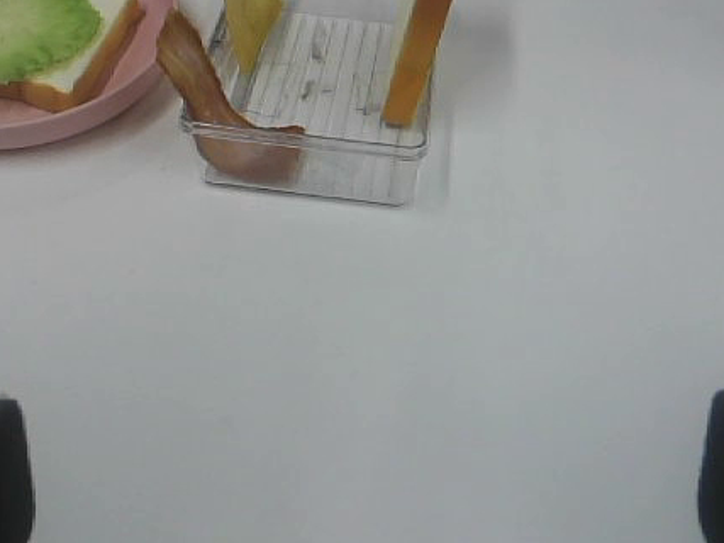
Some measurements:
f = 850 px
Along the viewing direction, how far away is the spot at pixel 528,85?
Roughly 0.549 m from the viewpoint.
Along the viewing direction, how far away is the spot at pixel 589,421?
Roughly 0.400 m from the viewpoint.
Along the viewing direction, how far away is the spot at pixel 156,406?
Roughly 0.394 m from the viewpoint.
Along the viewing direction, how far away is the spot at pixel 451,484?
Roughly 0.377 m from the viewpoint.
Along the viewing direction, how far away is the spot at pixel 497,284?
Roughly 0.447 m from the viewpoint.
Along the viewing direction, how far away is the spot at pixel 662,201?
Roughly 0.489 m from the viewpoint.
